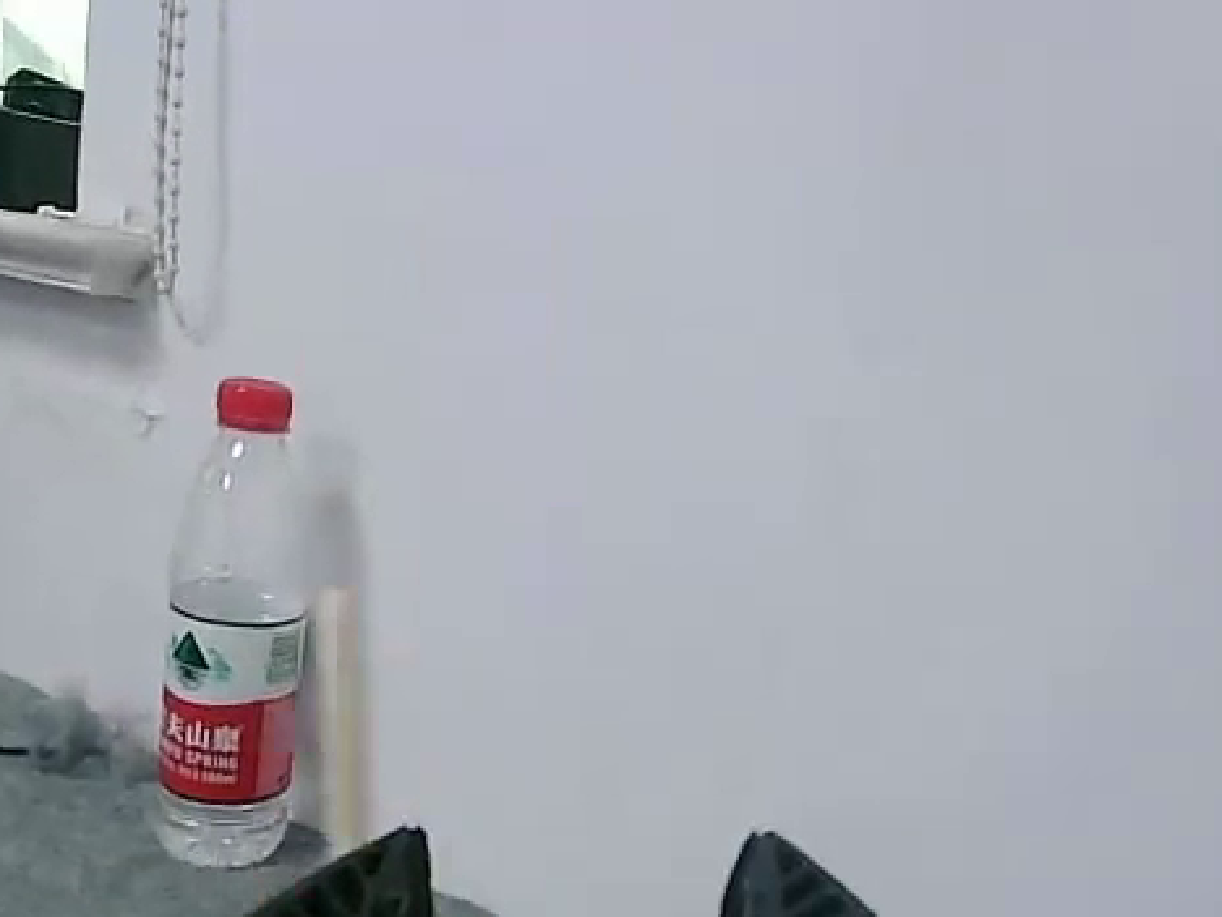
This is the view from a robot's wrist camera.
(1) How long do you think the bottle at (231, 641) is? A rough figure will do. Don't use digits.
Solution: Twenty-three centimetres
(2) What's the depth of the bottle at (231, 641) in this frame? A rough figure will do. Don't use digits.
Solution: Fifty-five centimetres
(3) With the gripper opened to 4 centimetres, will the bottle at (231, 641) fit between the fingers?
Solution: No
